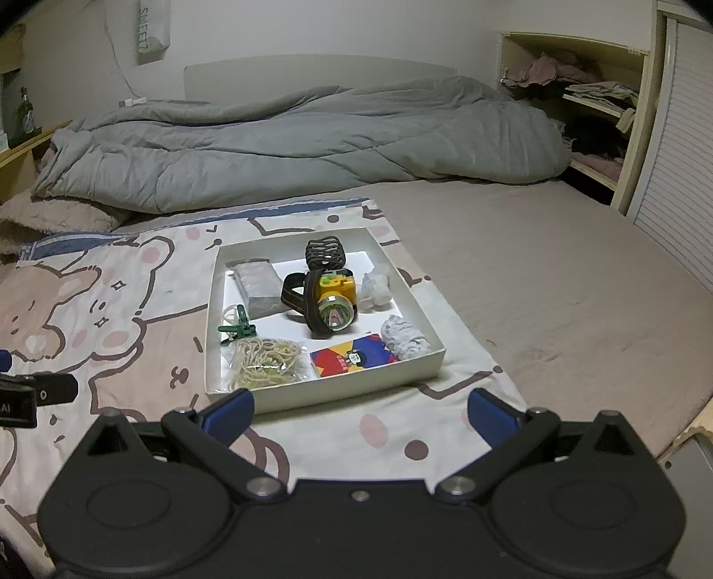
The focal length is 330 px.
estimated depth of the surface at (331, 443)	12.5 in
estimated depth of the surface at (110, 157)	25.0 in
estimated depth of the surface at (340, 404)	14.1 in
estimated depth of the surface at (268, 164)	30.8 in
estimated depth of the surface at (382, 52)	41.8 in
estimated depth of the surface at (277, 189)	31.2 in
